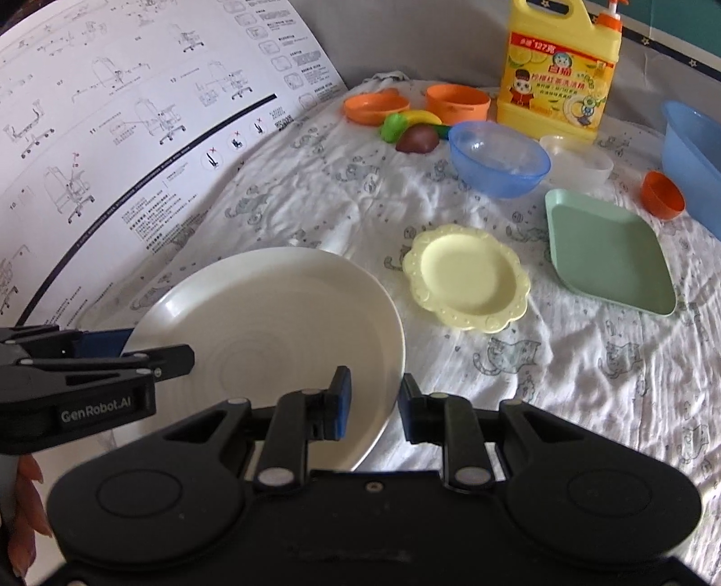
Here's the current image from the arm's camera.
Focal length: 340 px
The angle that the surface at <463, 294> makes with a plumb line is 82°.
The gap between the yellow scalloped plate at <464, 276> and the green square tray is 3.9 cm.
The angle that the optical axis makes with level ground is 53°.
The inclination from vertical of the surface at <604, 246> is 89°.
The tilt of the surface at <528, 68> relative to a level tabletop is 87°.
